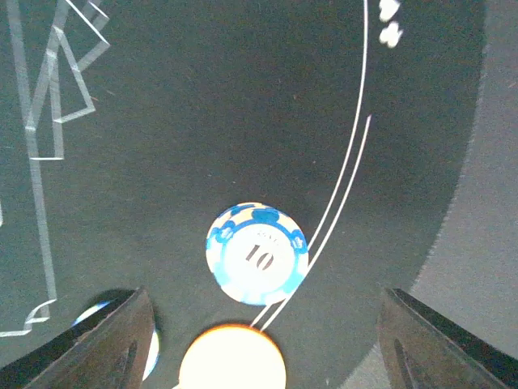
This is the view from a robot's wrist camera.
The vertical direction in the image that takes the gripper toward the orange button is down.
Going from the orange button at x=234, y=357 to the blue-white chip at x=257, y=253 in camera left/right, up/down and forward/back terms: 0.011 m to the right, 0.049 m up and 0.007 m back.
